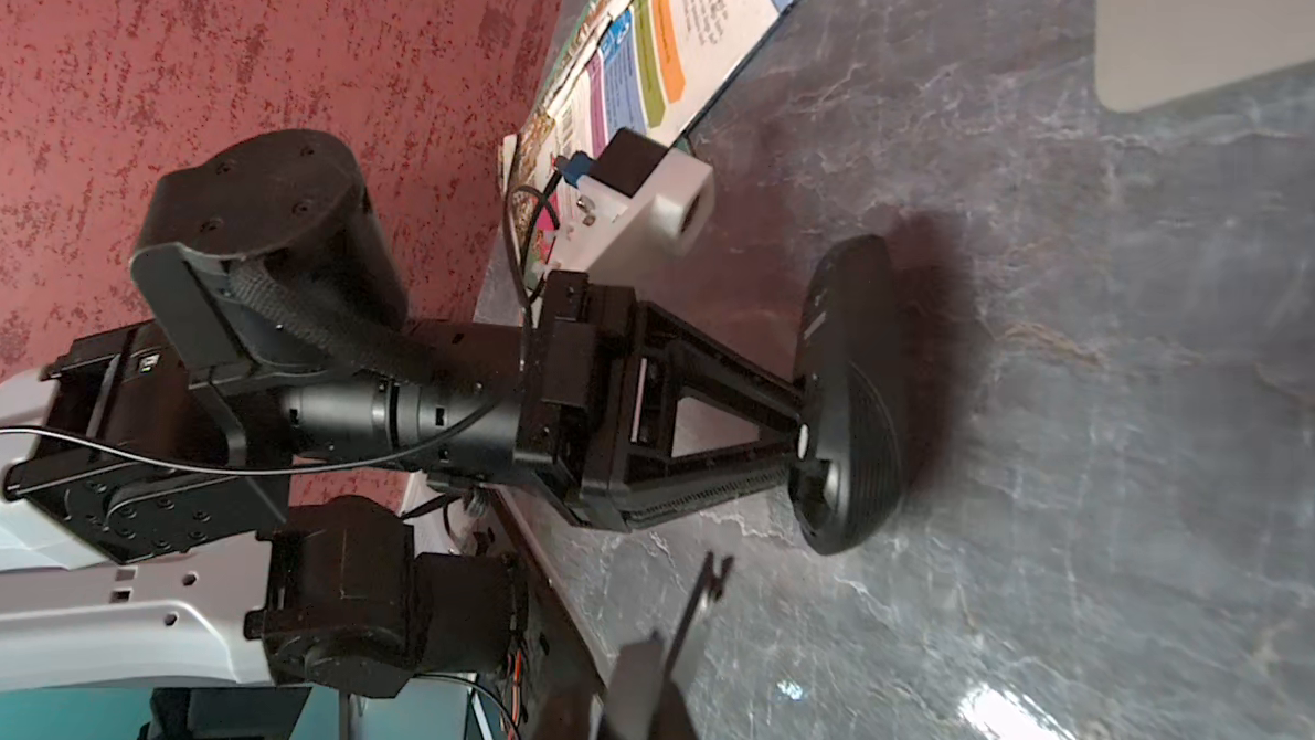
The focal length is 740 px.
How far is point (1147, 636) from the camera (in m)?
0.178
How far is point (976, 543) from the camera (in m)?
0.219
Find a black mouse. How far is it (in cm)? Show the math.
Location: (851, 399)
Edge pixels: (802, 392), (910, 398)
Apparent size = sqrt((910 - 802)**2 + (398 - 392)**2) = 108 px
True size ~ 3.2 cm
Distance = focal length * true size / apparent size = 740 * 3.2 / 108 = 21.9 cm
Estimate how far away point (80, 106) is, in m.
0.567
